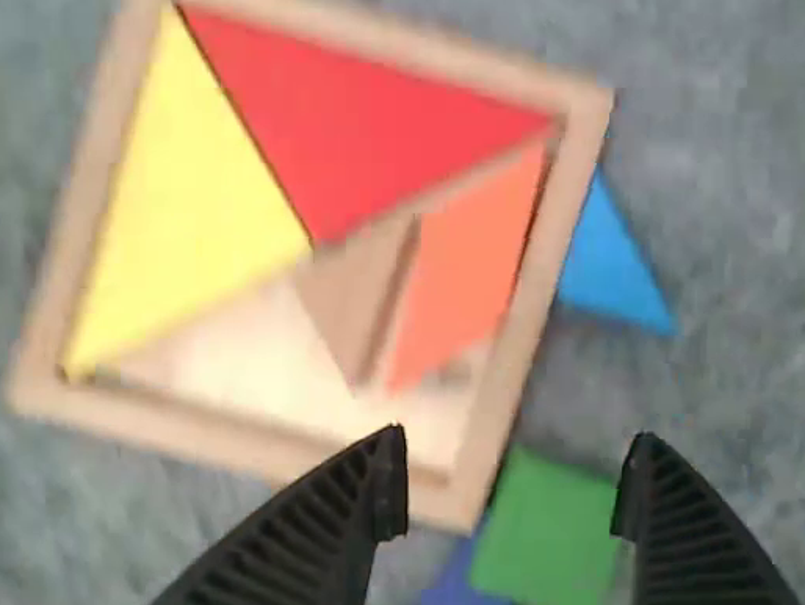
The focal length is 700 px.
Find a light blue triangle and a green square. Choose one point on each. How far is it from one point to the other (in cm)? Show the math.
Light blue triangle: pixel (611, 268), depth ≈ 19.2 cm
Green square: pixel (548, 532), depth ≈ 19.0 cm
Offset across the image ≈ 7.3 cm
Depth offset = 19.2 − 19.0 = 0.2 cm
Distance = √(offset across the image² + depth offset²) = √(7.3² + 0.2²) = 7.3 cm
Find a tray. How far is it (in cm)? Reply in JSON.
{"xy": [564, 229], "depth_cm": 19.1}
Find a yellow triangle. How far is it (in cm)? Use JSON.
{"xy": [182, 215], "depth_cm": 19.1}
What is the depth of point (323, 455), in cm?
19.0
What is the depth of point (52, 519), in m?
0.194
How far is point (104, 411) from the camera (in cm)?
18.8
